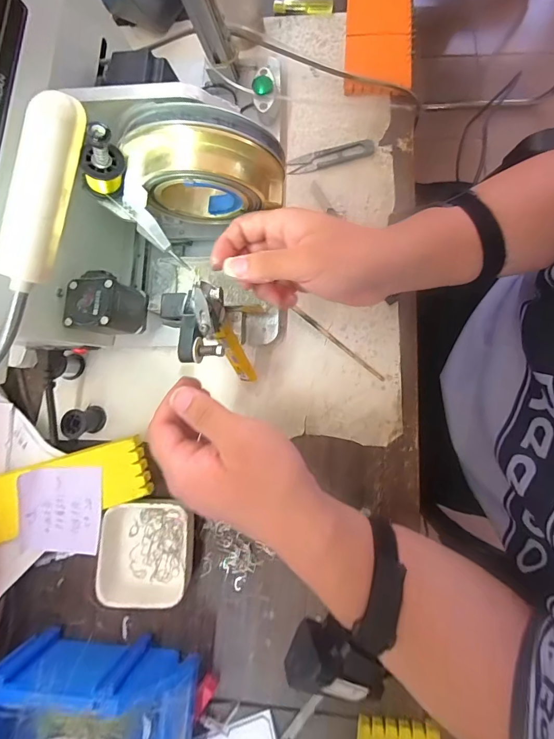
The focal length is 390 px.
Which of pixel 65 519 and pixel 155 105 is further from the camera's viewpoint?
pixel 65 519

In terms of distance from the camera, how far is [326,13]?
40.2cm

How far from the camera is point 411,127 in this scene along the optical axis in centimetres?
39.2

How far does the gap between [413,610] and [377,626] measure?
26 mm

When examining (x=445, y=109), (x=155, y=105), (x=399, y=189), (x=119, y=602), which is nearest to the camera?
(x=155, y=105)

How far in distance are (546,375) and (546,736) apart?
223 millimetres

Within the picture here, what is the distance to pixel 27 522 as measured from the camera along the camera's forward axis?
1.419ft

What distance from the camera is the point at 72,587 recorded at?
0.464 m

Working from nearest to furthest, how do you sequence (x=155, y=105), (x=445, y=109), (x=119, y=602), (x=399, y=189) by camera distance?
(x=155, y=105)
(x=399, y=189)
(x=119, y=602)
(x=445, y=109)

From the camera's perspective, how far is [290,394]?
1.373 ft

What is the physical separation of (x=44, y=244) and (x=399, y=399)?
13.06 inches

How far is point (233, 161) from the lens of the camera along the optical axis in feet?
0.836

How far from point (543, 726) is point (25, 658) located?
1.295 ft

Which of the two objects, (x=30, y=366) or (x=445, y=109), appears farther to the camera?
(x=445, y=109)

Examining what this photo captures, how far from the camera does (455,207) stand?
28.7 centimetres

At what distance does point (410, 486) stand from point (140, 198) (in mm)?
351

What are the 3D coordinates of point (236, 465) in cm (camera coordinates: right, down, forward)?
(-2.2, 5.2, 27.5)

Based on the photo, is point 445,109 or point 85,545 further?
point 445,109

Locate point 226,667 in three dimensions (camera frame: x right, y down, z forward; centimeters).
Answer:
(-3.9, 26.1, 45.5)

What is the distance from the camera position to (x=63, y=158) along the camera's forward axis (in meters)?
0.165

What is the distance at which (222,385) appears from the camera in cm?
42.4

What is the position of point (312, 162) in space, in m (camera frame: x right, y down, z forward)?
(0.043, -0.250, 0.410)

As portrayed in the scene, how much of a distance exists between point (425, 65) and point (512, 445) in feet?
3.867
